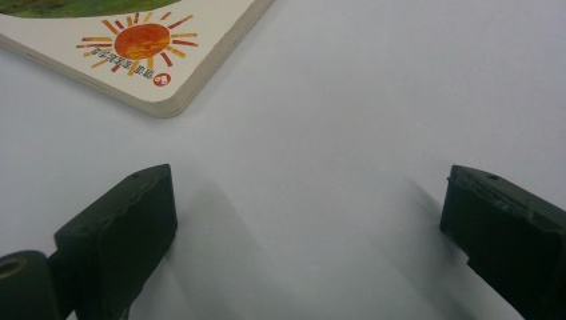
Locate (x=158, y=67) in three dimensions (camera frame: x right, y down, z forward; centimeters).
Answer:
(-5.0, -3.7, 11.5)

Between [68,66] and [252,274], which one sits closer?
[252,274]

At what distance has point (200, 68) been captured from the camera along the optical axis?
0.12 meters

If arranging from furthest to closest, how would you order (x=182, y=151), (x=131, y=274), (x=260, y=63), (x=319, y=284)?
(x=260, y=63)
(x=182, y=151)
(x=319, y=284)
(x=131, y=274)

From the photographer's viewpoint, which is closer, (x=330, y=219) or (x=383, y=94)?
(x=330, y=219)

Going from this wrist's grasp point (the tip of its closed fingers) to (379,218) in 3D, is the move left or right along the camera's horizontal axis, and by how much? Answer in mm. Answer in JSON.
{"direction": "right", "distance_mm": 24}

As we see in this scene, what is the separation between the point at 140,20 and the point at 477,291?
6.48 inches

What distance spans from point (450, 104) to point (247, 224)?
0.318 ft

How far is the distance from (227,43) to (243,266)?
95 millimetres

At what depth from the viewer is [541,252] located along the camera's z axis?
57 mm

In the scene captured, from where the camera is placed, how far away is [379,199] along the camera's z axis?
102 millimetres

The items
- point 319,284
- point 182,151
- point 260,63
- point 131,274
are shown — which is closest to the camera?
point 131,274

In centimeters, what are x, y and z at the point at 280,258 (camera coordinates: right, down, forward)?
(0.0, 3.1, 9.3)

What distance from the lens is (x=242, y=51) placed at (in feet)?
0.45

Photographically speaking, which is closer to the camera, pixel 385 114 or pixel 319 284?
pixel 319 284

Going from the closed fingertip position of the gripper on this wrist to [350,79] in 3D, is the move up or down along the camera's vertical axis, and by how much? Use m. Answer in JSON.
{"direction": "up", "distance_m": 0.042}

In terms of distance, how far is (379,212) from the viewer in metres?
0.10

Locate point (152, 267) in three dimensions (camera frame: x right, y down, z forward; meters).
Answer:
(-0.033, 0.027, 0.073)

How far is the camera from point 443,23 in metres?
0.15

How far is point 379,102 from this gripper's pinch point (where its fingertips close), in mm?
46

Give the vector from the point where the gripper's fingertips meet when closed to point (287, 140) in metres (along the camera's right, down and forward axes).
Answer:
(-0.007, -0.014, 0.001)

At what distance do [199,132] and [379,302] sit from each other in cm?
8.6

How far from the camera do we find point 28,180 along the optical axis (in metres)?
0.10

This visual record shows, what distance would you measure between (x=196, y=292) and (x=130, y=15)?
0.397ft

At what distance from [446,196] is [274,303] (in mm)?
59

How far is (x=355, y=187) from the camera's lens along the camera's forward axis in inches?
4.09

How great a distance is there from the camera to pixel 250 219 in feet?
0.32
